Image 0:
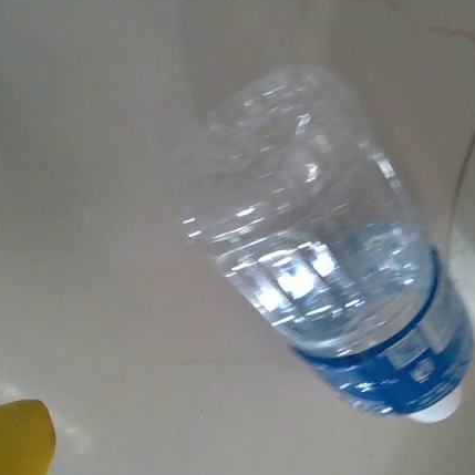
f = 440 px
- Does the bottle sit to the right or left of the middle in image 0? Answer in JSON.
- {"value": "right"}
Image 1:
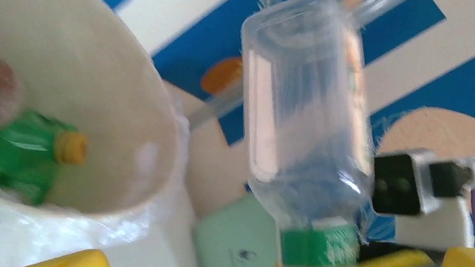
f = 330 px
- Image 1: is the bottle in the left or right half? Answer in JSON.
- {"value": "left"}
